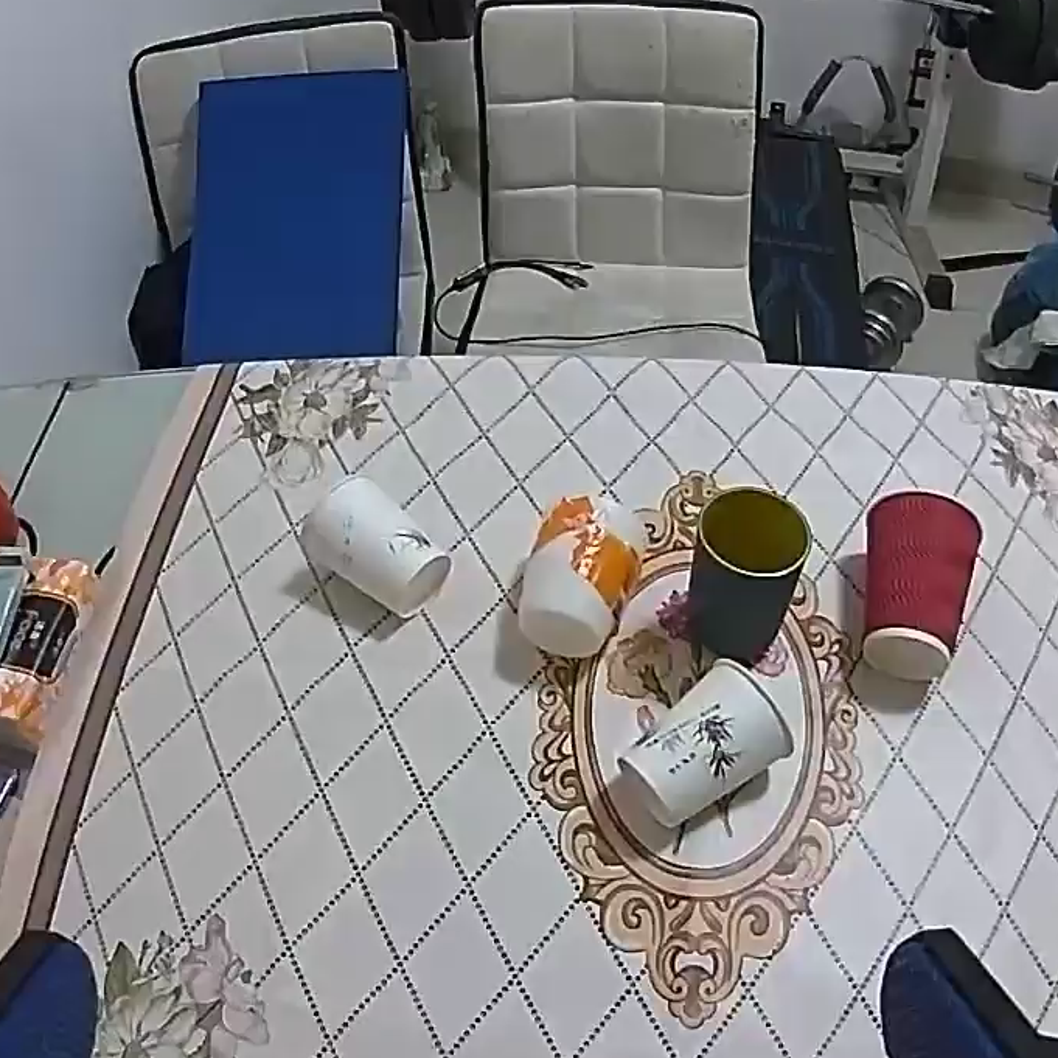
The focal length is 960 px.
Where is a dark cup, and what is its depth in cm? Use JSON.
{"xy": [752, 536], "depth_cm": 59.0}
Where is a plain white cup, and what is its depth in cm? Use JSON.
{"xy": [354, 536], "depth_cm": 64.2}
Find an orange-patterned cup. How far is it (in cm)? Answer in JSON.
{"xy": [588, 550], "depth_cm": 60.7}
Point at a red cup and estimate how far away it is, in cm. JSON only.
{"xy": [925, 536], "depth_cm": 59.4}
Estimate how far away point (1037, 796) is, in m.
0.57
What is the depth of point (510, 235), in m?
1.35
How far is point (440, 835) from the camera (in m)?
0.59
